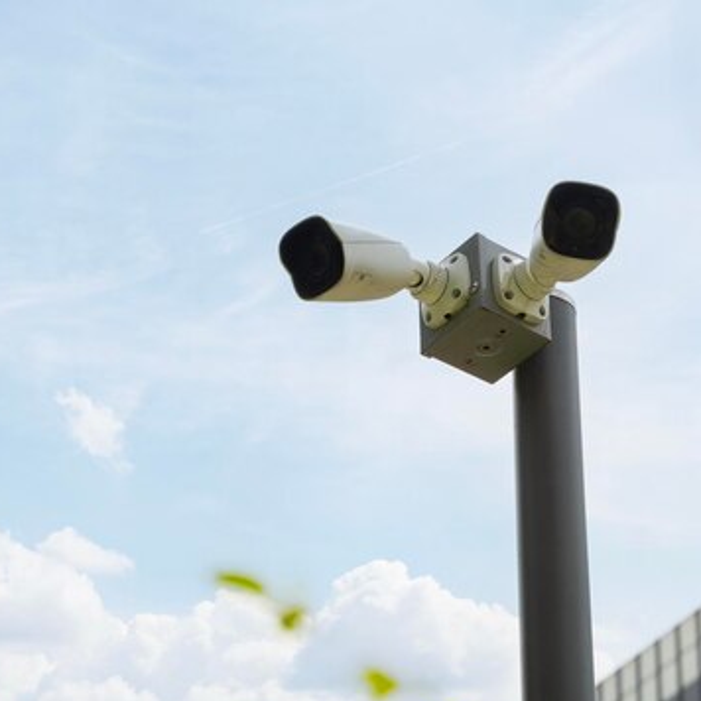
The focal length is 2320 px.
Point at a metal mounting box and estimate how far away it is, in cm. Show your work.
Location: (483, 323)
Endpoints: (477, 235), (487, 381)
Size in the image = sqrt((487 - 477)^2 + (381 - 235)^2) = 146 px
True size: about 16.7 cm
Depth = focal length * true size / size in the image = 2320 * 16.7 / 146 = 265.4 cm
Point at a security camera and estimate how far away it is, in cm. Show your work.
Location: (371, 268)
Endpoints: (280, 247), (469, 294)
Size in the image = sqrt((469 - 280)^2 + (294 - 247)^2) = 195 px
True size: about 22.0 cm
Depth = focal length * true size / size in the image = 2320 * 22.0 / 195 = 261.7 cm
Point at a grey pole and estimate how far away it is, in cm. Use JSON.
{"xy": [554, 548], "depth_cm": 252.1}
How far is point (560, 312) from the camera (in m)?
2.67
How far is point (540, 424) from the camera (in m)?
2.59
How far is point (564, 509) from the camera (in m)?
2.55
